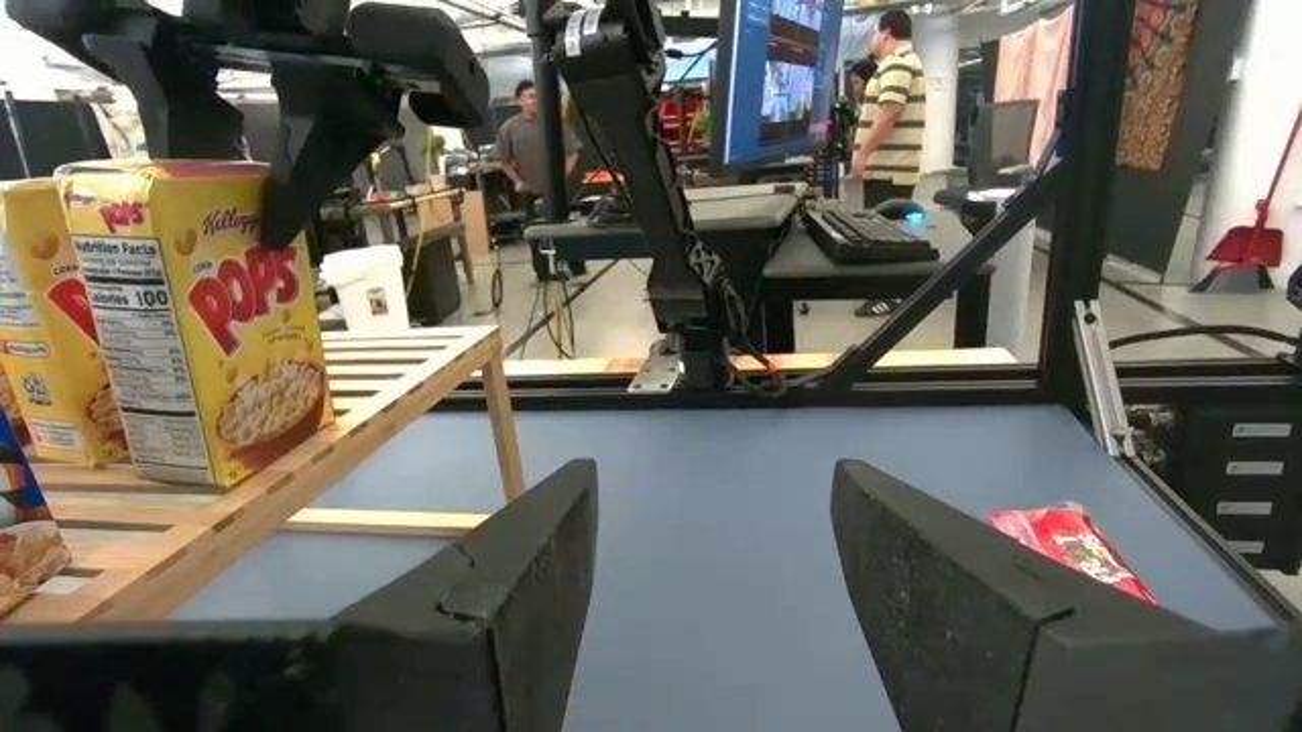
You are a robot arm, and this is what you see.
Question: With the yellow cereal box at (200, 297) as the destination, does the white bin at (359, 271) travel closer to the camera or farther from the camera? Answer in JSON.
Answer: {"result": "closer"}

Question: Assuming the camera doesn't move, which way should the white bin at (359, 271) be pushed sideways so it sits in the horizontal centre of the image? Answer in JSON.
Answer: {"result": "right"}

